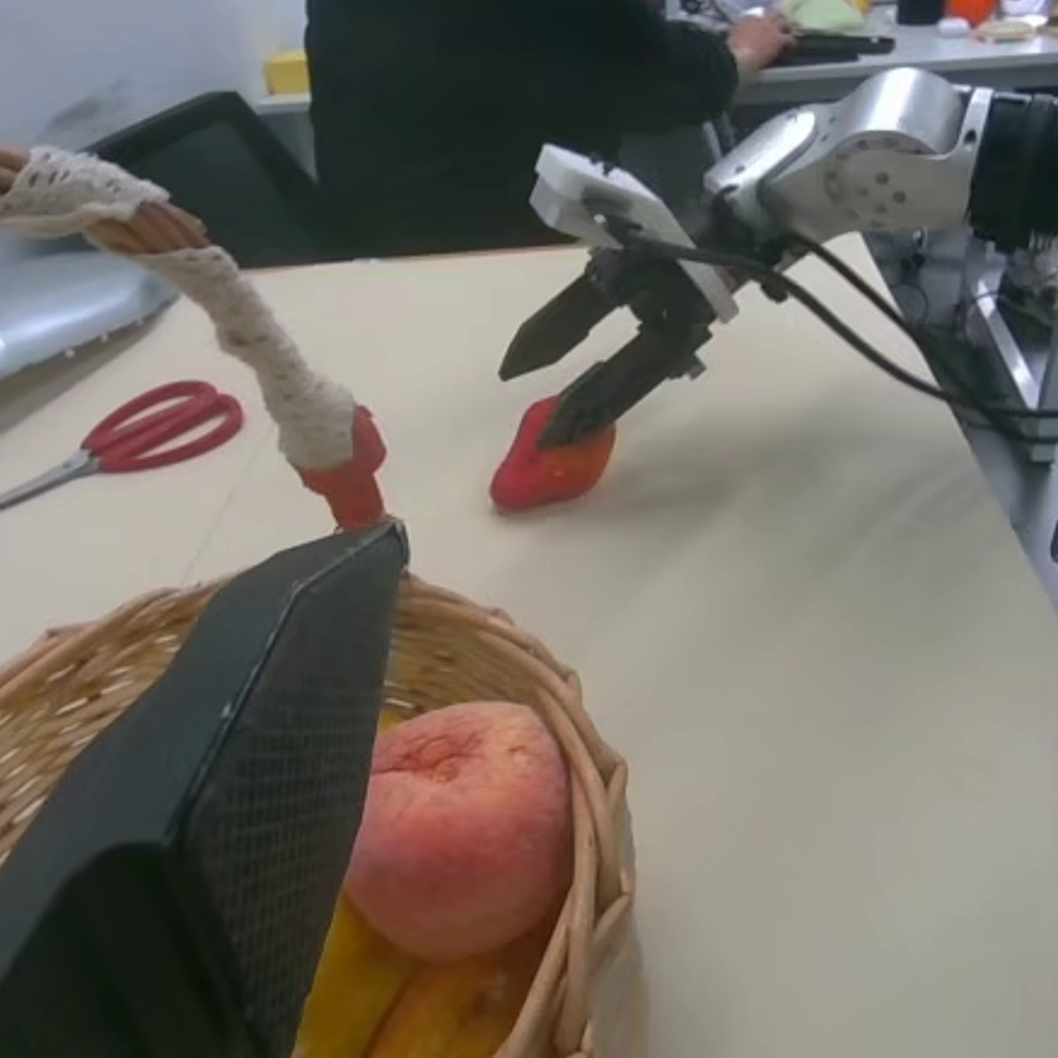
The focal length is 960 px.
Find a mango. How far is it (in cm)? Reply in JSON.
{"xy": [554, 457], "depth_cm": 46.6}
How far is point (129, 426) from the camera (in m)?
0.619
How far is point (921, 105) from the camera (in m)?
0.388
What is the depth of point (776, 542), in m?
0.449
